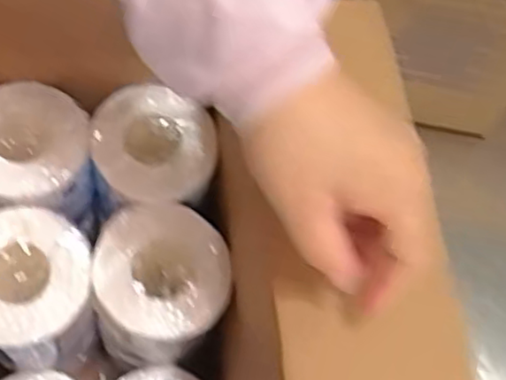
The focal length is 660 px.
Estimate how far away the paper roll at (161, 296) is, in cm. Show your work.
Edge pixels: (161, 204), (161, 365)
Real span: about 12.2 cm
Span in the image = 365 - 204 = 161 px
Depth = focal length * real span / span in the image = 660 * 12.2 / 161 = 50.0 cm
